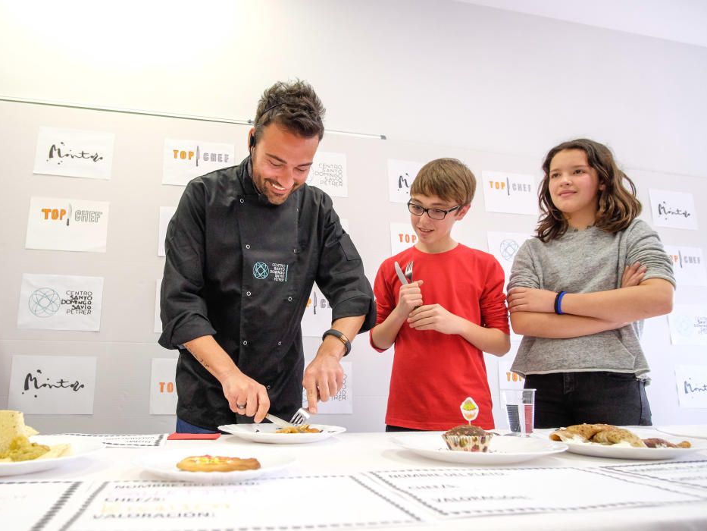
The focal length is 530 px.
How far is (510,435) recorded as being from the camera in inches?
43.0

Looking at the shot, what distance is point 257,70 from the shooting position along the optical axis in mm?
2647

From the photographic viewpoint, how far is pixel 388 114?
282 cm

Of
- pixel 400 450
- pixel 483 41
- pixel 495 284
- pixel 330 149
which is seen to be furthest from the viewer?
pixel 483 41

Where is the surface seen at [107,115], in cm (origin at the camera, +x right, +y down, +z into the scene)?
(-109, -66, 235)

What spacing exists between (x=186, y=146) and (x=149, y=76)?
40cm

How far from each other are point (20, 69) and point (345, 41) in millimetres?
1537

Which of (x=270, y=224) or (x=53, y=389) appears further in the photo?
(x=53, y=389)

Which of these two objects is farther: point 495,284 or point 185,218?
point 495,284

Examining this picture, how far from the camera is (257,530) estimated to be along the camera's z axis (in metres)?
0.47

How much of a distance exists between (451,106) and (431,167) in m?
1.28

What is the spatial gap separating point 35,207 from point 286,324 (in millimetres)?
1355

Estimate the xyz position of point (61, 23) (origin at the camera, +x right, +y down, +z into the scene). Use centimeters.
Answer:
(-133, -111, 243)

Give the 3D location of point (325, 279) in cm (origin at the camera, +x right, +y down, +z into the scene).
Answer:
(-9, 4, 162)

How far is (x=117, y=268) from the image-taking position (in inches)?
87.6

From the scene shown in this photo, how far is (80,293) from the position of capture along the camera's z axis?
2171 mm

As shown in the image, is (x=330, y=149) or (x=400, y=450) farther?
(x=330, y=149)

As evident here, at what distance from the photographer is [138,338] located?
2.20m

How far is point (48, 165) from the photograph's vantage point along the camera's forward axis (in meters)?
2.23

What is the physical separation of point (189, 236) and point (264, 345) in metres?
0.36

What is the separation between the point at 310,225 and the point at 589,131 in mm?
2301

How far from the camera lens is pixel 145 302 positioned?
2227mm

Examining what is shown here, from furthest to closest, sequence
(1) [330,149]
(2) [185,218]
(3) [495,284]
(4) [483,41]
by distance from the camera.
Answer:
(4) [483,41] > (1) [330,149] > (3) [495,284] > (2) [185,218]
